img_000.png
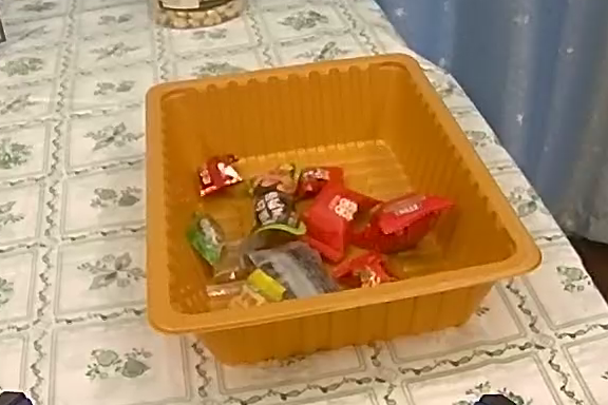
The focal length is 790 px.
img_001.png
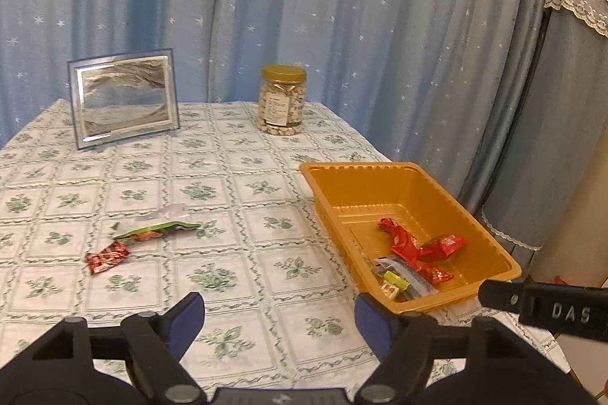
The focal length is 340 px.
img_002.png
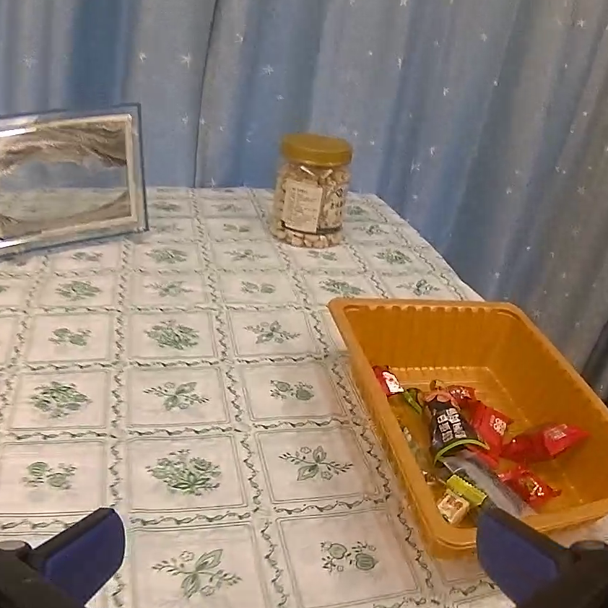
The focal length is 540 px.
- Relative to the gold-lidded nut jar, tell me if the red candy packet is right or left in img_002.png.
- right
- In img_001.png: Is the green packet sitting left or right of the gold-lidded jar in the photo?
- left
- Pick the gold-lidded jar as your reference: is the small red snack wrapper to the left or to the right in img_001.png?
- left
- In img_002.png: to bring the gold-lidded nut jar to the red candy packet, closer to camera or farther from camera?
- closer
